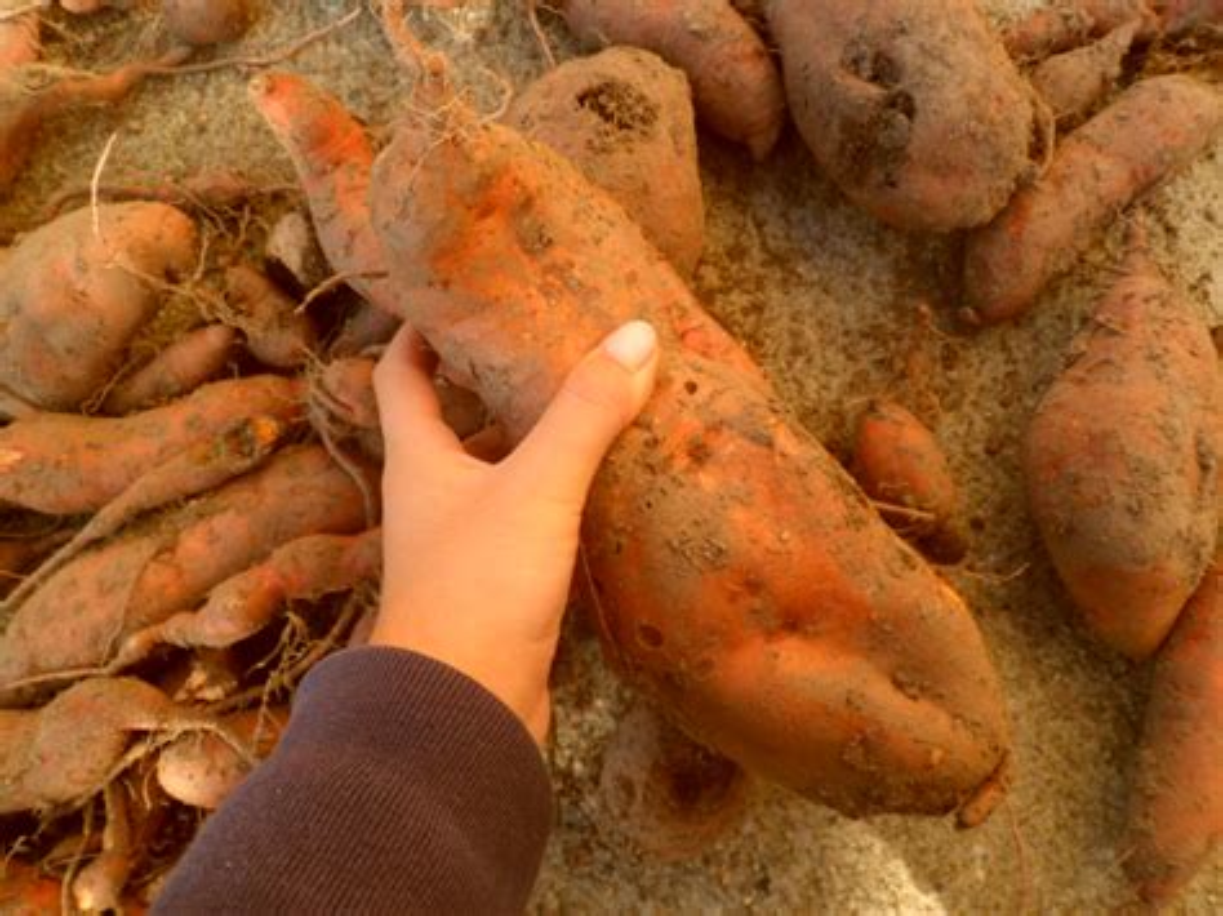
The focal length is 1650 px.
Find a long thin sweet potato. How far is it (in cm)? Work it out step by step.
Location: (697, 491)
Edge pixels: (403, 125), (950, 806)
Span in pixels = √((950 - 403)² + (806 - 125)²) = 873 px
Real span ≈ 26.0 cm
Distance = focal length · real span / span in pixels = 1650 · 26.0 / 873 = 49.1 cm
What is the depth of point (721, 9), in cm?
59.7
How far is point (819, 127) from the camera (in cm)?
58.7
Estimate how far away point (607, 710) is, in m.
0.590
